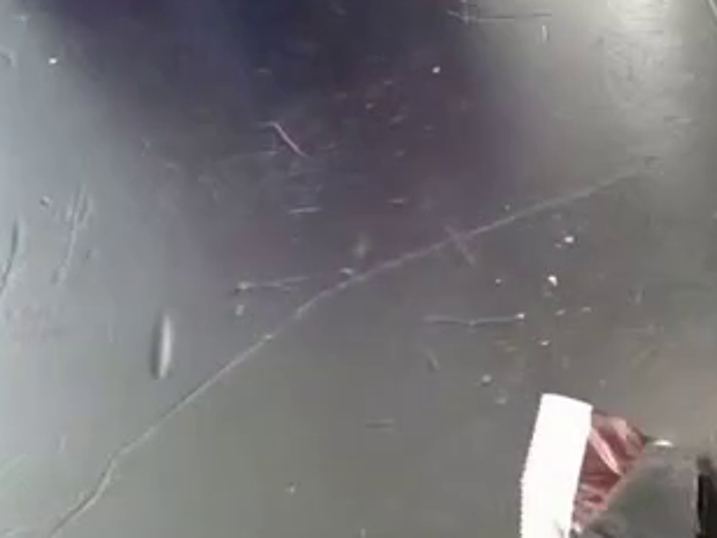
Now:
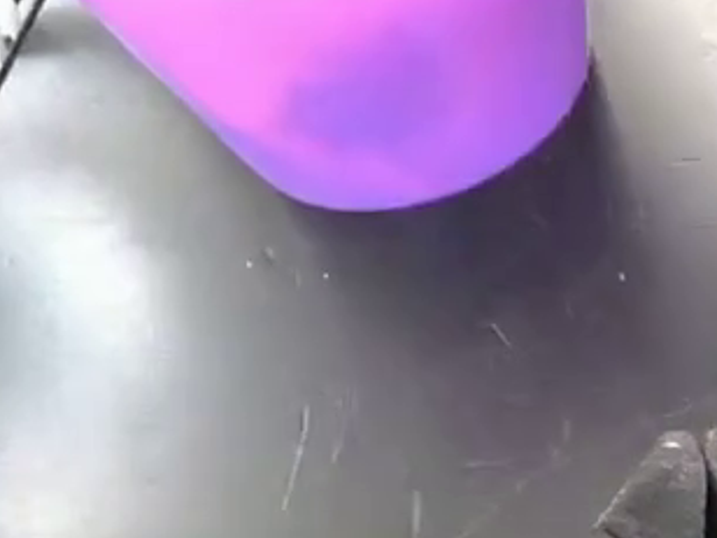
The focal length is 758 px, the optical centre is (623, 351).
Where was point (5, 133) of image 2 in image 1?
out of view
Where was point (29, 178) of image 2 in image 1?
out of view
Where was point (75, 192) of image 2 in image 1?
out of view
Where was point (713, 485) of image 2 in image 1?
on the gripper
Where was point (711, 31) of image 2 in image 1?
out of view
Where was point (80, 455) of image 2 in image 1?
out of view
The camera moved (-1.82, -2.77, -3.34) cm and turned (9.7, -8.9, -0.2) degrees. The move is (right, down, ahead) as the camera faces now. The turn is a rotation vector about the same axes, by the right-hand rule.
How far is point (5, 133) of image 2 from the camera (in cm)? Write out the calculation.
In image 1: out of view, so can't triangulate
Depth ≈ 25.3 cm
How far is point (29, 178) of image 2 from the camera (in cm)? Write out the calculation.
In image 1: out of view, so can't triangulate
Depth ≈ 23.9 cm
